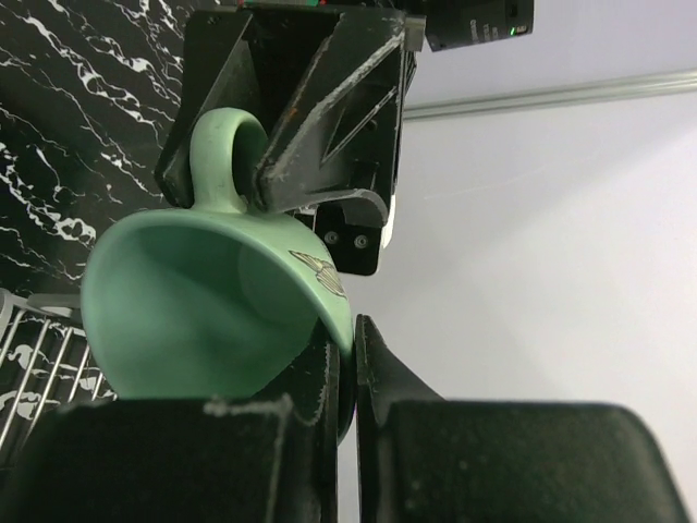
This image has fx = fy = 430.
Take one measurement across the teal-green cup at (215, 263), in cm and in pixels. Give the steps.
Real size ≈ 7.2 cm
Edge pixels: (82, 313), (307, 229)
Size in the image = √((307 − 82)² + (313 − 229)²) = 240 px
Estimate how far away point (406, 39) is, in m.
0.156
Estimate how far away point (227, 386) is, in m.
0.160
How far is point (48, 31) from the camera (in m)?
0.403
